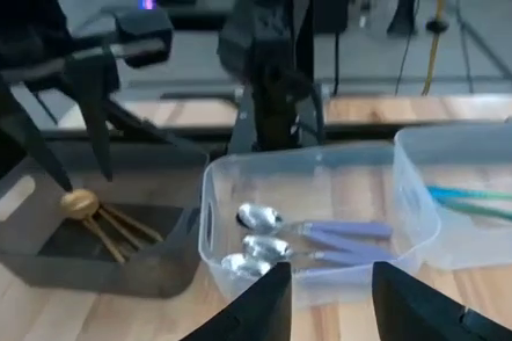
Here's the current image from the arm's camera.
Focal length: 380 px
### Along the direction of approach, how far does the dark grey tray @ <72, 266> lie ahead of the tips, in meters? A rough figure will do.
0.18

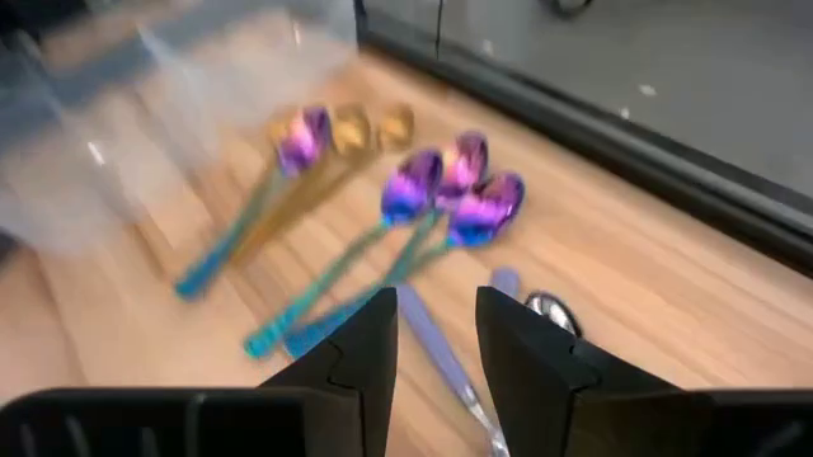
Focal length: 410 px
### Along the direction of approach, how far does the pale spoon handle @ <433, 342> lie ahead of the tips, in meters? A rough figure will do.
0.13

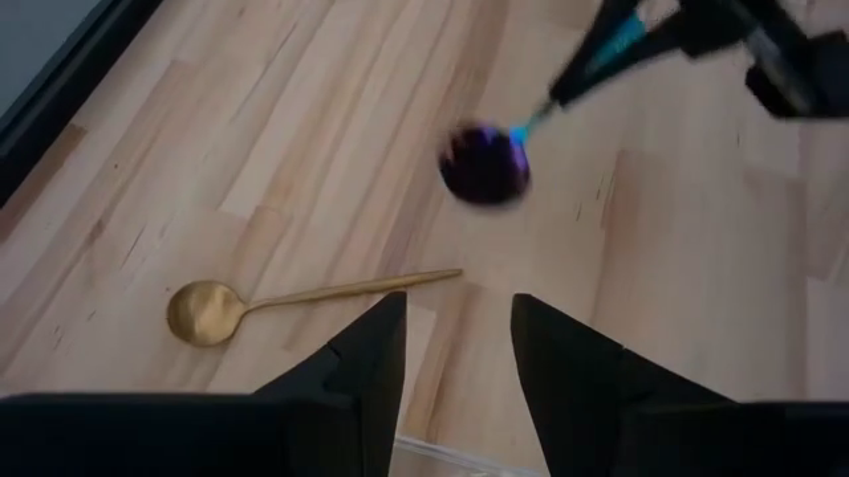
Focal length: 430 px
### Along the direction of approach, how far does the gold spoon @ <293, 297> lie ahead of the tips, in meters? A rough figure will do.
0.14

